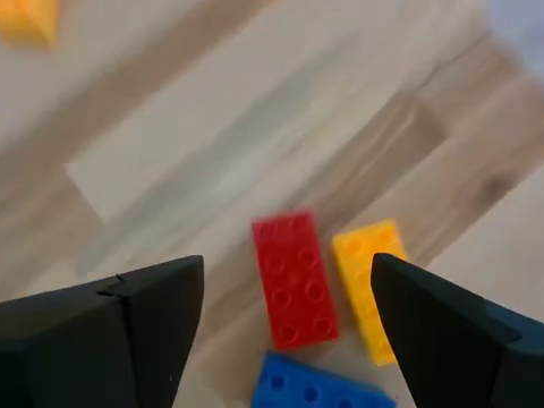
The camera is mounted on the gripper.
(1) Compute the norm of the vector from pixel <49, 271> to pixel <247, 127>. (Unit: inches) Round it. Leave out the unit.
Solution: 6
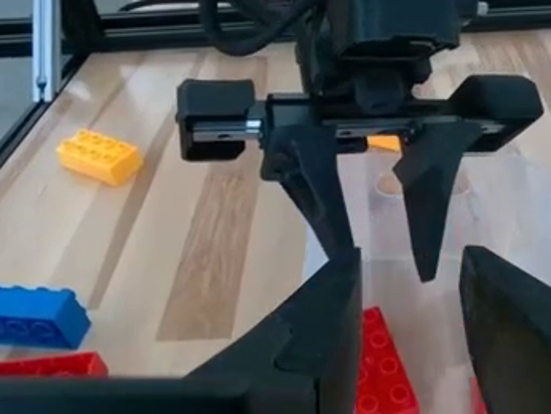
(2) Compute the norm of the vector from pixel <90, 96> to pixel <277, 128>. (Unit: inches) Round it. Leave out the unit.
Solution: 16
